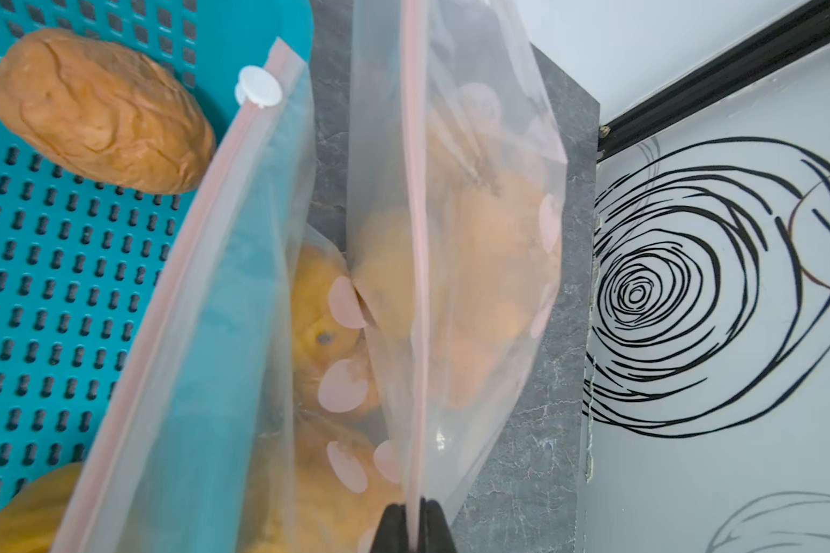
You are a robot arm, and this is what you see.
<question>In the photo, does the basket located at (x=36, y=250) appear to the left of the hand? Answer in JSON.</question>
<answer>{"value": true}</answer>
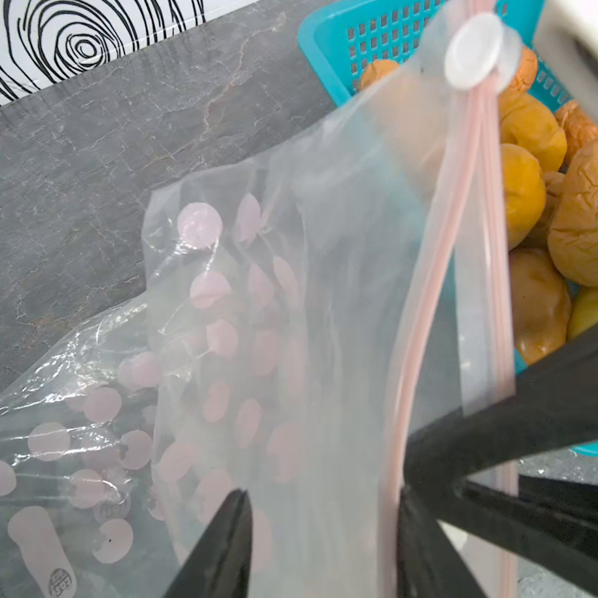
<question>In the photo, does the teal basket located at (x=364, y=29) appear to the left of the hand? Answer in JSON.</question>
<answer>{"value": false}</answer>
